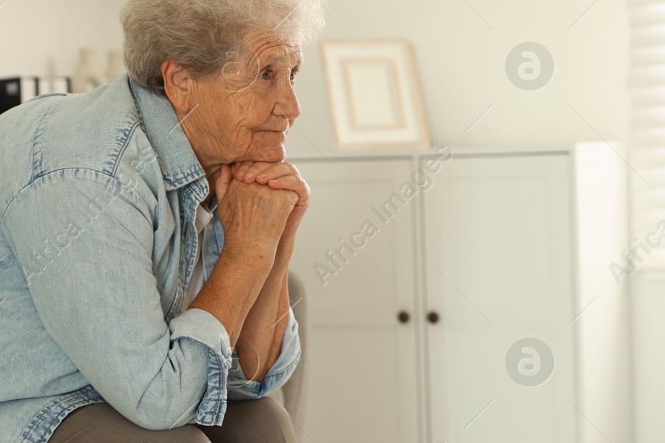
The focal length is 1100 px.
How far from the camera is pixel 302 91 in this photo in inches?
134

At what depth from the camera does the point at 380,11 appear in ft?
10.8

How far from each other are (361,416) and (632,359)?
2.60ft

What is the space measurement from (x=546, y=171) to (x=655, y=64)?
1.74ft

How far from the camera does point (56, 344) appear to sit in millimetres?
1463

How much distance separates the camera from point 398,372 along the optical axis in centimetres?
293

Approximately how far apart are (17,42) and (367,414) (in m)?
1.48

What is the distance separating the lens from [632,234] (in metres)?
3.07

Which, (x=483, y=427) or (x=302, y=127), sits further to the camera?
(x=302, y=127)

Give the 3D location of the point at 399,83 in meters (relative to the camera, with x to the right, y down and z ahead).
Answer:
(0.19, -0.40, 3.18)

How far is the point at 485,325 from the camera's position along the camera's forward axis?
2.84 m

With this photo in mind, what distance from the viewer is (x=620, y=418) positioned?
300 cm

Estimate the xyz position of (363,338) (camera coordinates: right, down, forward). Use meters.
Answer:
(0.08, 0.31, 2.96)

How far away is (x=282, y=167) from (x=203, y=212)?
0.14 meters

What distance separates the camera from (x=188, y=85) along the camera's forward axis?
5.15 feet

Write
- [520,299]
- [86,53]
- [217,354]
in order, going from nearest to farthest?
[217,354] → [520,299] → [86,53]

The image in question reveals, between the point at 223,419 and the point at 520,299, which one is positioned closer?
the point at 223,419

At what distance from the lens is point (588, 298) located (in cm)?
280

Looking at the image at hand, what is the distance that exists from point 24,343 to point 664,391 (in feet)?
6.92

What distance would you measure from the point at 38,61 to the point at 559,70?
154 cm

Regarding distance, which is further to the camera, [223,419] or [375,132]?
[375,132]

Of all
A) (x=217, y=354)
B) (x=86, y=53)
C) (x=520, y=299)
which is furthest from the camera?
(x=86, y=53)

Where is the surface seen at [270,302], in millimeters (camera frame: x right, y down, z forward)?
(-93, 122, 1670)
